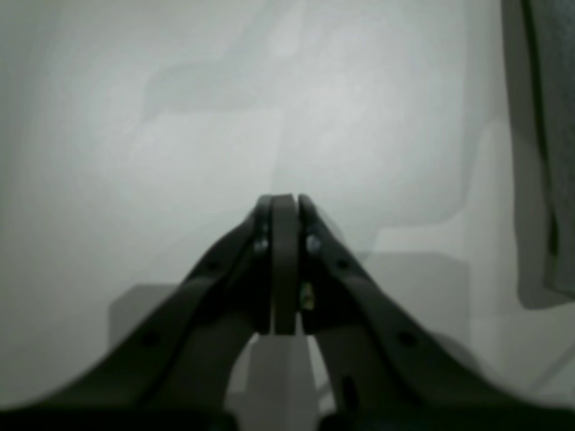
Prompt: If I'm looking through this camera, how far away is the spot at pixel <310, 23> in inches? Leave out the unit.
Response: 4.4

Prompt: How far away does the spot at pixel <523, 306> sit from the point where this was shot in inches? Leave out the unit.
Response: 4.5

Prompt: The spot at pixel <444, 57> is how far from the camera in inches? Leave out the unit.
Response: 4.4

